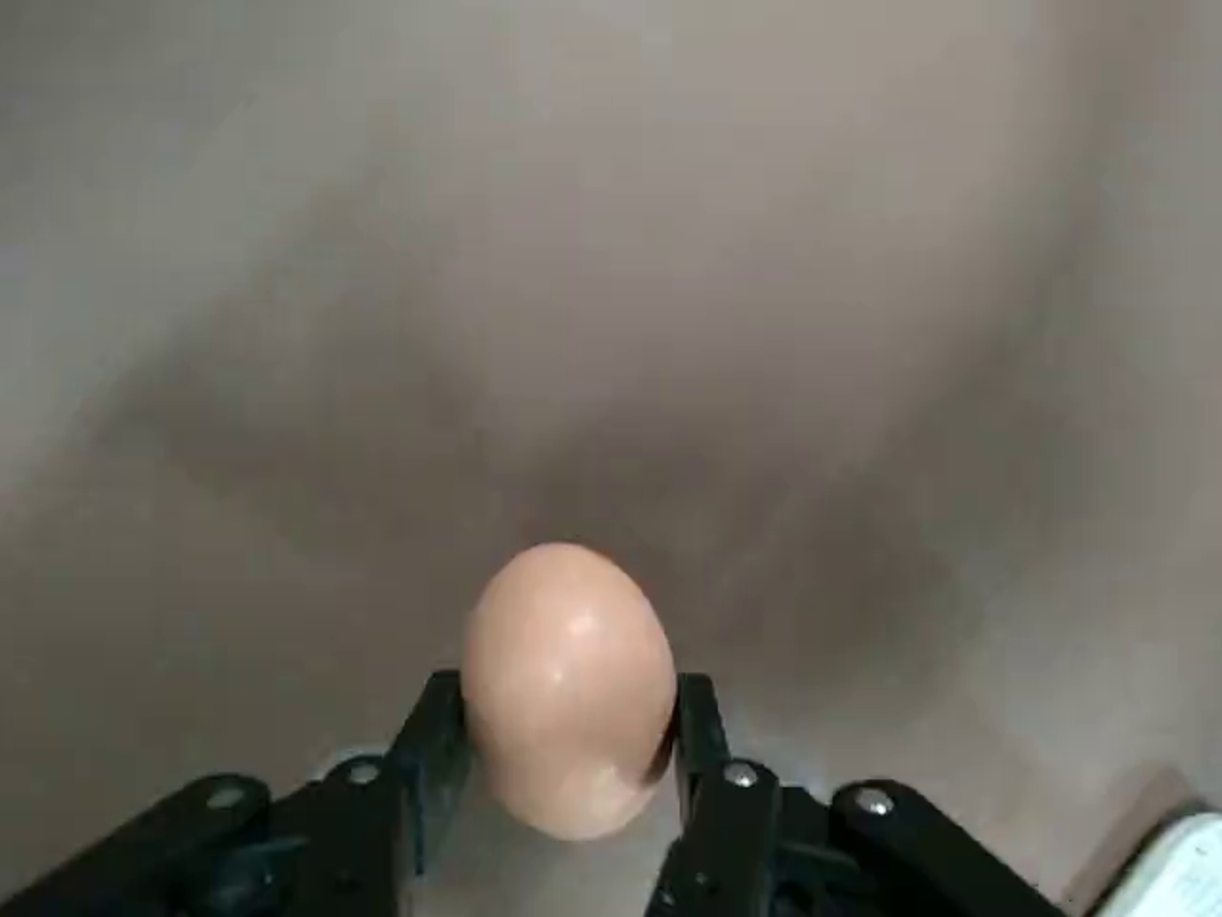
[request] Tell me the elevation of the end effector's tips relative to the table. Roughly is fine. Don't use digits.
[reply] four centimetres
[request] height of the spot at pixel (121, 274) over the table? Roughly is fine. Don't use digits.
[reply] zero centimetres
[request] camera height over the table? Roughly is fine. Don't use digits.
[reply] nineteen centimetres
